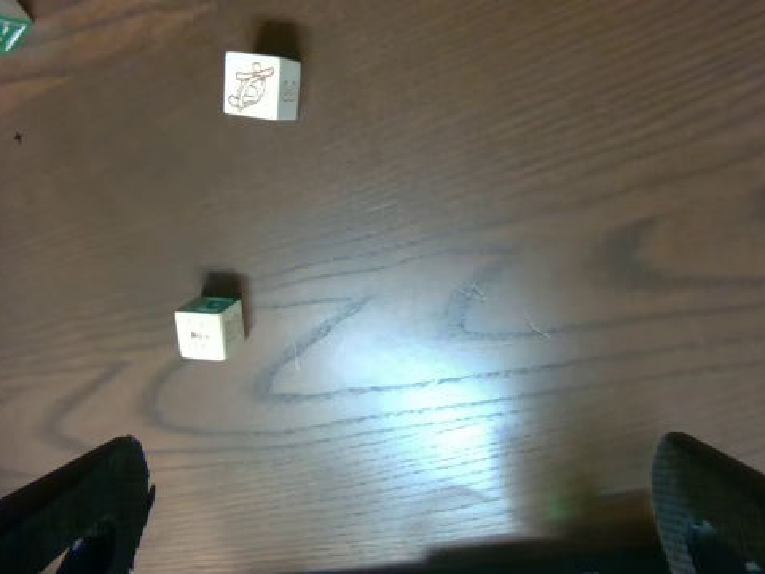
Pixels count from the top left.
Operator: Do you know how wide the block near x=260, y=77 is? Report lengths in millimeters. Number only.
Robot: 37
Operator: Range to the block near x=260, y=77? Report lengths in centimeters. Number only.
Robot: 25.6
